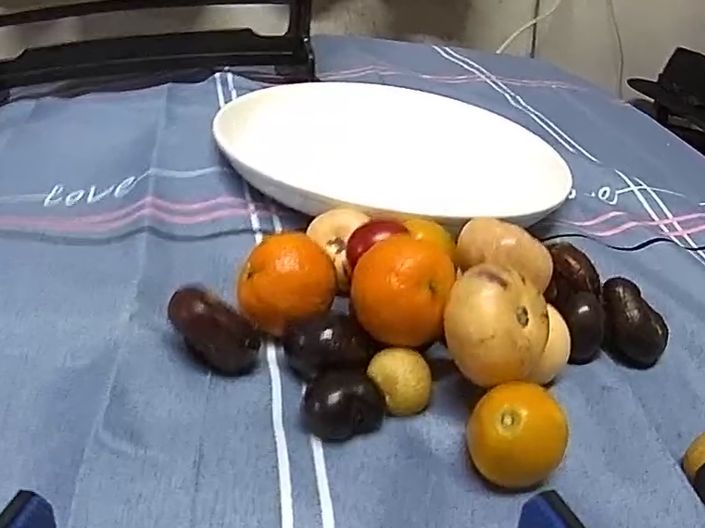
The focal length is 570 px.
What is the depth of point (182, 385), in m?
0.225
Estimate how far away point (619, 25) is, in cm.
112.0
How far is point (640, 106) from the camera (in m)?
1.219
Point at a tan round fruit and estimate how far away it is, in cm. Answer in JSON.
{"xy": [404, 376], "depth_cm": 21.7}
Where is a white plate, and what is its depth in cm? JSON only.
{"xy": [321, 146], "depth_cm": 41.7}
